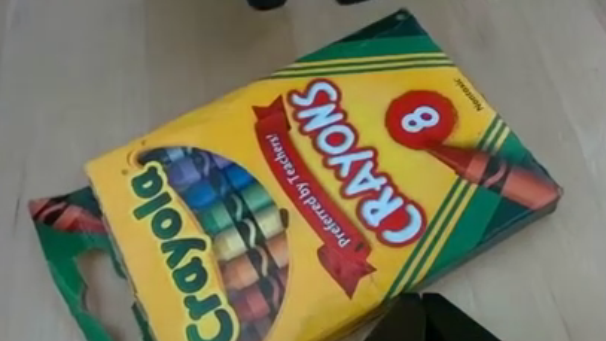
Prompt: Report the longest visible dimension of the crayon box.
Response: 12.3 centimeters

Prompt: From this vantage point, how far off is the crayon box?
Response: 12.5 centimeters

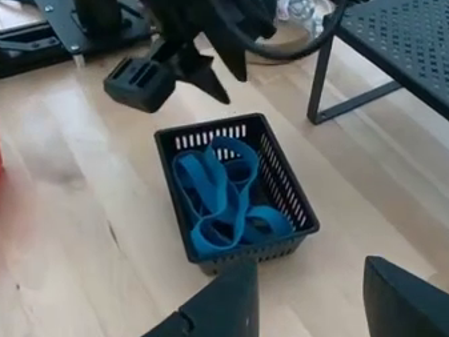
Prompt: From this vantage point, how far off is the black basket?
Response: 42.5 centimeters

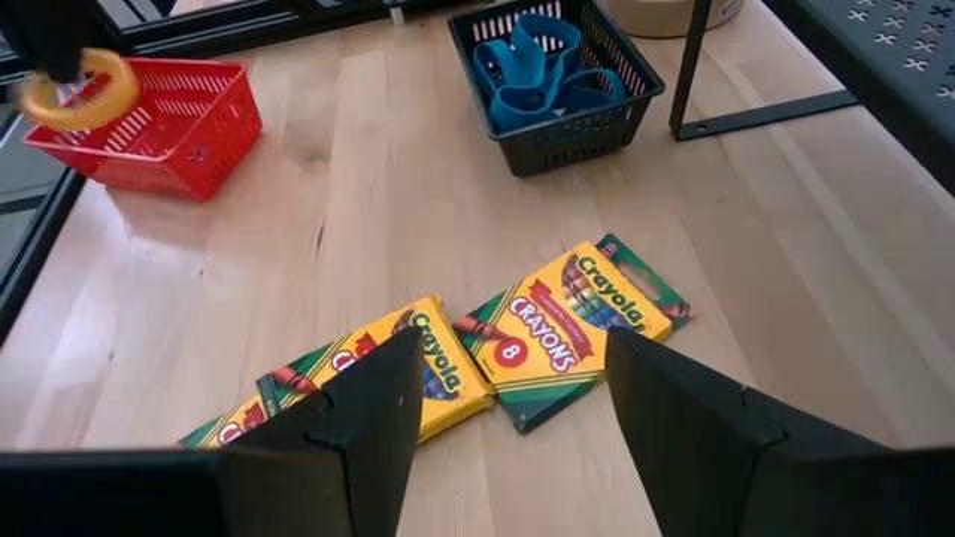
Prompt: From this vantage point, how far off is the black basket?
Response: 31.5 centimeters

